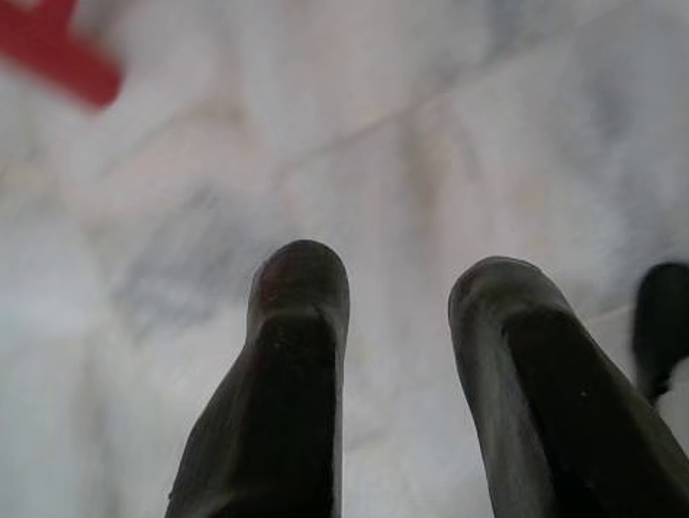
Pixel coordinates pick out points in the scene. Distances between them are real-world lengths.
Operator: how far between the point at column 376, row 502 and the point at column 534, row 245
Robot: about 13 in
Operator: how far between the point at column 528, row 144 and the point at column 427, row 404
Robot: about 12 in
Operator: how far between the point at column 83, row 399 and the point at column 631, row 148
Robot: about 27 in
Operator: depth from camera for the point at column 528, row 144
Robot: about 24 in
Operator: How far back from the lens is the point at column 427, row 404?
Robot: about 25 in
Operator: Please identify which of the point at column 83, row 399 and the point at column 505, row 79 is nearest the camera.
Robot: the point at column 505, row 79
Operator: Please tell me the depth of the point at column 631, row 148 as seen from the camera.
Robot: about 23 in
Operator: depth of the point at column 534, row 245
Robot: about 24 in
